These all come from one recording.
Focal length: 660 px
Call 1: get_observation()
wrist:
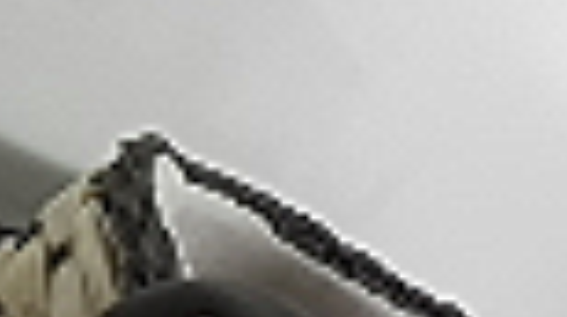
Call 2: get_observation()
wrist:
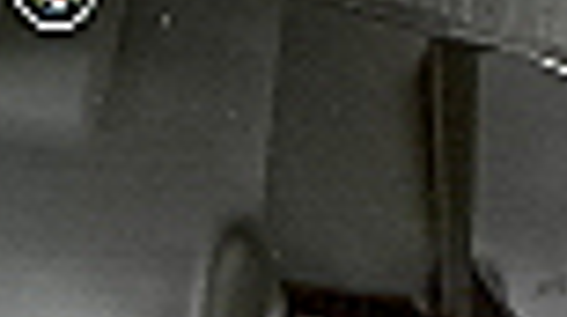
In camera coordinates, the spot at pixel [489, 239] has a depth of 0.577 meters.
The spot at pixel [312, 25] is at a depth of 0.571 meters.
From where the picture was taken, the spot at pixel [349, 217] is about 0.549 meters away.
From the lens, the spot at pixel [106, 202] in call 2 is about 0.421 meters away.
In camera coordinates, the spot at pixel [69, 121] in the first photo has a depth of 0.417 meters.
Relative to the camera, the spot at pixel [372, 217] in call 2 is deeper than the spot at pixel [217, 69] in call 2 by 0.088 meters.
